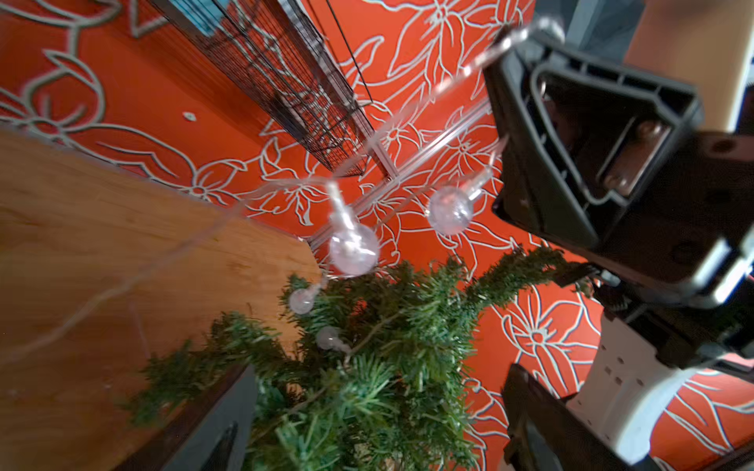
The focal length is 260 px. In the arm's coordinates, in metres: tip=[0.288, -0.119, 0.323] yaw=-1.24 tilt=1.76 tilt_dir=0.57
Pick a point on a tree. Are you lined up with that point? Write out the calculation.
Tree: pixel (383, 383)
Where the gripper would land if lowered vertically: below the picture
Offset right in the picture ≈ 0.054 m
Offset up in the picture ≈ 0.083 m
Picture right, in the arm's axes = (cos(yaw), sin(yaw)) = (cos(-1.24), sin(-1.24)) = (0.325, -0.946)
Picture up, in the arm's axes = (-sin(yaw), cos(yaw)) = (0.946, 0.325)
Move = offset right · picture right + offset up · picture up = 0.054 · (0.325, -0.946) + 0.083 · (0.946, 0.325) = (0.096, -0.024) m
New position = tip + move = (0.288, -0.119) + (0.096, -0.024) = (0.384, -0.143) m
Length of the move = √(0.096² + (-0.024)²) = 0.099 m
Lined up (within 0.02 m)? 0.099 ≥ 0.02, so no
